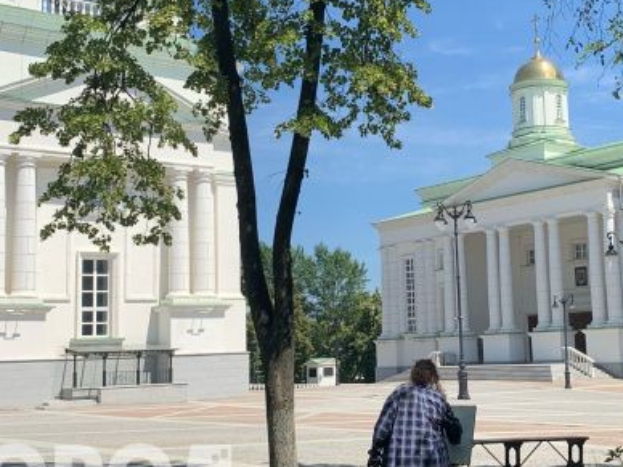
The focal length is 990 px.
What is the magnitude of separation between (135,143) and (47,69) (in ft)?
4.17

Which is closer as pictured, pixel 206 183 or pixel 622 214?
pixel 206 183

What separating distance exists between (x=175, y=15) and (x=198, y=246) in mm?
29341

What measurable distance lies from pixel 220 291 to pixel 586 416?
61.3ft

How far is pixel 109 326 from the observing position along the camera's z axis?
128 ft

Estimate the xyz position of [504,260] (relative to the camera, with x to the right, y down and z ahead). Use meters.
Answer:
(11.58, 1.65, 58.66)

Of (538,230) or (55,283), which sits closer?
(55,283)

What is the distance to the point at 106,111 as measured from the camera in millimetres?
11640

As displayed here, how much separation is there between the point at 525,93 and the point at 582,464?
56097 mm

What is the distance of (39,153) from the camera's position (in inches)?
1446

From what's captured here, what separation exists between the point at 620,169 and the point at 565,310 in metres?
9.05

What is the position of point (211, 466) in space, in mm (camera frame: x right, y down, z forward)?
(-1406, 3327, 14574)

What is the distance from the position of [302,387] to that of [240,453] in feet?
119

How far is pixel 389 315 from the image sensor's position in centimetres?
6864

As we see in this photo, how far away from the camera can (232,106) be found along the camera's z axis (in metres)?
11.4

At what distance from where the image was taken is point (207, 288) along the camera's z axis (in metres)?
39.9

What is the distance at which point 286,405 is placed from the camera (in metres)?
10.8

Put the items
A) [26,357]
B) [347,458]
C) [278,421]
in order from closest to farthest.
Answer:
1. [278,421]
2. [347,458]
3. [26,357]

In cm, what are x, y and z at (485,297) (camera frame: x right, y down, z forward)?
(1155, 428, 6515)

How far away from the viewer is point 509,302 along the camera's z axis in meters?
58.5

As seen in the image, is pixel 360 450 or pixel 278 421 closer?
pixel 278 421

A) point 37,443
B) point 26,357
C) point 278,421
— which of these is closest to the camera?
point 278,421

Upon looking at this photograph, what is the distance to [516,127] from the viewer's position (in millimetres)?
67105
